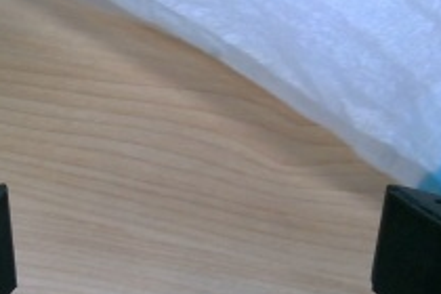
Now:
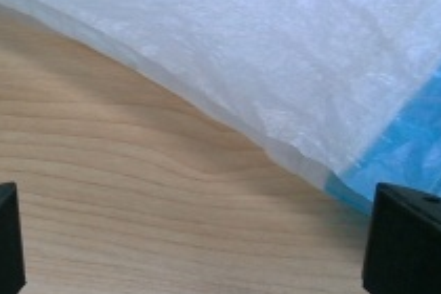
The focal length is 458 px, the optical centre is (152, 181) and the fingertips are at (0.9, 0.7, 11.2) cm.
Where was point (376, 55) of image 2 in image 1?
out of view
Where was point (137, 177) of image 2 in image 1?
[216, 164]
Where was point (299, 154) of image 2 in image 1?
[393, 153]
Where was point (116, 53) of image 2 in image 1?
[197, 39]
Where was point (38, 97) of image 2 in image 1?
[108, 78]
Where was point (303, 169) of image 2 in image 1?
[395, 168]
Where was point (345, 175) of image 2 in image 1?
[437, 177]
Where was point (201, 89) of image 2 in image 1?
[289, 81]
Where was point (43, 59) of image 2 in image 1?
[108, 40]
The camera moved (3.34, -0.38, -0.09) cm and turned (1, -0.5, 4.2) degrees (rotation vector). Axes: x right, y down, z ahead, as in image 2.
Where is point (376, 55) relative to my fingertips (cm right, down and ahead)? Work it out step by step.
In image 1: out of view, so can't triangulate
Estimated depth ≈ 21.4 cm
Right of the camera ≈ 10.6 cm
Down from the camera ≈ -6.0 cm
From the fingertips = (right, down, depth) - fingertips = (10.6, -6.0, 21.4) - (0.9, 0.7, 11.2) = (9.7, -6.7, 10.2) cm
If I closed now, would that point be between the fingertips? no
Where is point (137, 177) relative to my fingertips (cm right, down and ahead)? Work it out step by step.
In image 1: (216, 164)
Lens distortion: small
Corrected for the turn = (216, 164) rotated by (-1, 0.5, -4.2) degrees = (219, 167)
Parallax in x = 219 - 137 = 82 px
Pixels from centre = 219 - 152 = 67 px
Depth = (focal length · move right - pixels from centre · move ahead) / parallax = (458 · 3.34 - 67 · (-0.09)) / 82 = (1529.72 - (-6.03)) / 82 = 1535.75 / 82 = 18.7 cm
Right of the camera = (x - centre x) · depth / focal length = (137 - 152) · 18.7 / 458 = -0.6 cm
Down from the camera = (y - centre y) · depth / focal length = (177 - 181) · 18.7 / 458 = -0.2 cm
From the fingertips = (right, down, depth) - fingertips = (-0.6, -0.2, 18.7) - (0.9, 0.7, 11.2) = (-1.5, -0.9, 7.5) cm
If I closed now, would that point be between the fingertips? no
